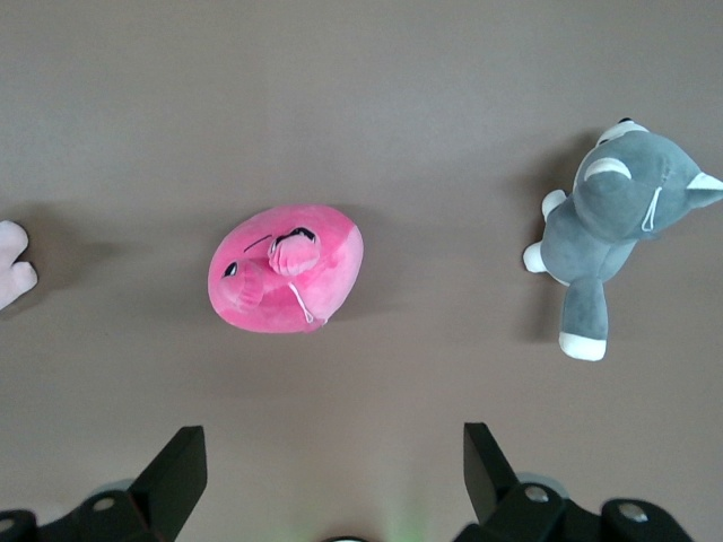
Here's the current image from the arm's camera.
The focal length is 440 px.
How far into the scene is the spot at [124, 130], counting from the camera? Approximately 54.9 cm.
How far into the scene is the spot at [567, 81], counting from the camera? Approximately 53.9 cm.
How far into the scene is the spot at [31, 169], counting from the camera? Approximately 56.0 cm.
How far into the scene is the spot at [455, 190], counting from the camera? Approximately 57.2 cm.
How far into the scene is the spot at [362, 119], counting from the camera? Approximately 54.9 cm.
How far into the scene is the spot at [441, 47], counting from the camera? Approximately 52.9 cm.
